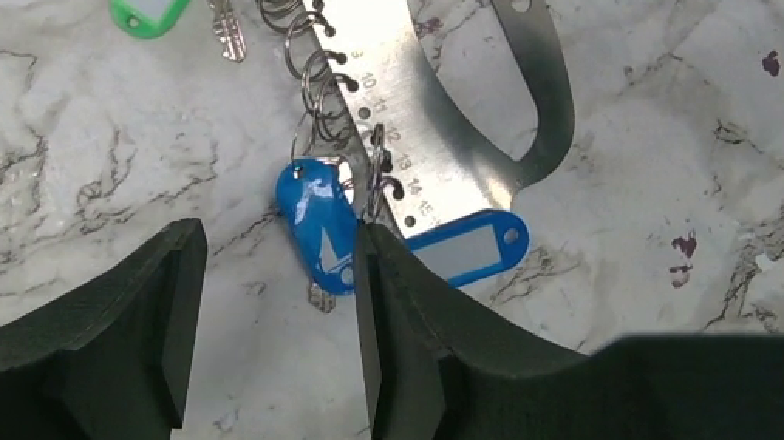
### left or right: which way does the blue key at x=322, y=221 go to reach the small dark stain at x=769, y=64?
Right.

### To get to the small dark stain at x=769, y=64, does the blue key at x=322, y=221 need to travel up or down in the frame?
Up.

